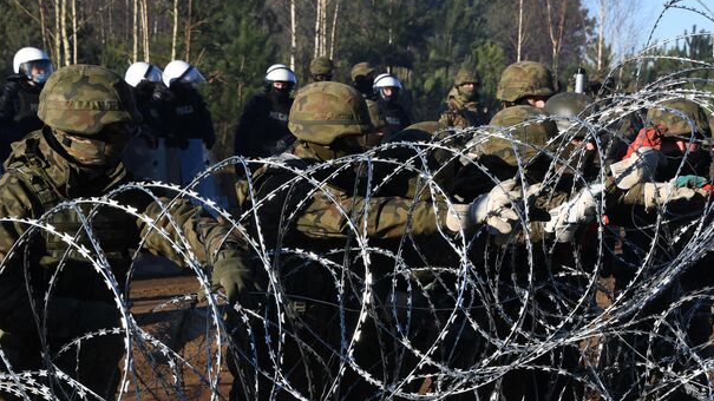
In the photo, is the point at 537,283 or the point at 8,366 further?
the point at 537,283

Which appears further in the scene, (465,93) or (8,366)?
(465,93)

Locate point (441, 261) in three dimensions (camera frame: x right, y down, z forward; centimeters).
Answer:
(35, 25, 456)

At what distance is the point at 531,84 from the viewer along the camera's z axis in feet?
23.9

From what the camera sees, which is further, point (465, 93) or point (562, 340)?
point (465, 93)

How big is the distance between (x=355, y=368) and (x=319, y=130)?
5.27ft

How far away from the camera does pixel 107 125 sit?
12.9 feet

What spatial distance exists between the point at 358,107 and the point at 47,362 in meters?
1.88

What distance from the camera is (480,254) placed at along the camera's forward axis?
4882 millimetres

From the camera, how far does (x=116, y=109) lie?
3986 millimetres

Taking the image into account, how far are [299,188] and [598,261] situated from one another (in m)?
1.33

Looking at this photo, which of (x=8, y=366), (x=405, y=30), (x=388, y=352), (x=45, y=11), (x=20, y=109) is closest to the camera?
(x=8, y=366)

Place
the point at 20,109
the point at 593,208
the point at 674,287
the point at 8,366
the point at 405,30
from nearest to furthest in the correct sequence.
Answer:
the point at 8,366 < the point at 593,208 < the point at 674,287 < the point at 20,109 < the point at 405,30

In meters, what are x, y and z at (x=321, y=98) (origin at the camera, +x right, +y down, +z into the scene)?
(-0.15, -0.42, 4.61)

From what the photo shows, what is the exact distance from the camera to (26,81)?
998 centimetres

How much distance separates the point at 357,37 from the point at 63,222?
21702 mm

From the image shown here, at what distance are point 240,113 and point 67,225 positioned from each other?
1254cm

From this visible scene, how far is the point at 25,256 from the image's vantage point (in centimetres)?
358

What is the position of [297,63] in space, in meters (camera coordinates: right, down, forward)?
(-1.17, -2.74, 22.08)

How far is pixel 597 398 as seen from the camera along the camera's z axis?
6.11 metres

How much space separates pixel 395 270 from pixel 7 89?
7.39 meters

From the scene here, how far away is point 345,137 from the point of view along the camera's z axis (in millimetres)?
4595

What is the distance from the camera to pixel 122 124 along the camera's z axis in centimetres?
399
